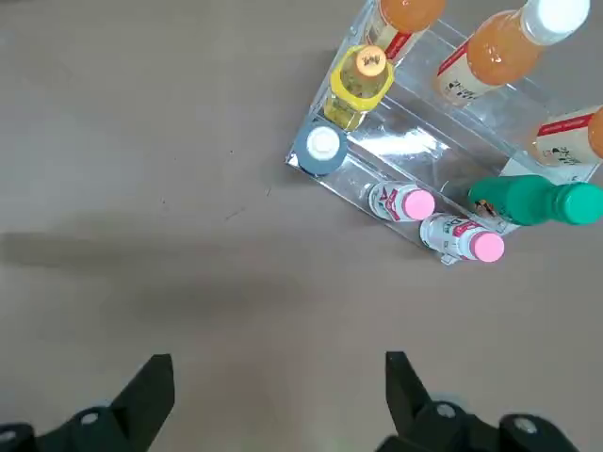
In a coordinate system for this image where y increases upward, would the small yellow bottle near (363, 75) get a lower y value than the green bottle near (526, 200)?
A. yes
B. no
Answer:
B
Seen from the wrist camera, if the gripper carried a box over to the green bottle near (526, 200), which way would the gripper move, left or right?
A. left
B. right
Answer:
B
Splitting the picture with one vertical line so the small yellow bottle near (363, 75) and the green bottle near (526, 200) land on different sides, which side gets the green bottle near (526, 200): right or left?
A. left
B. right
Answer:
B
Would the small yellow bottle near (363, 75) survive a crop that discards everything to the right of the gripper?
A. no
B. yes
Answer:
A
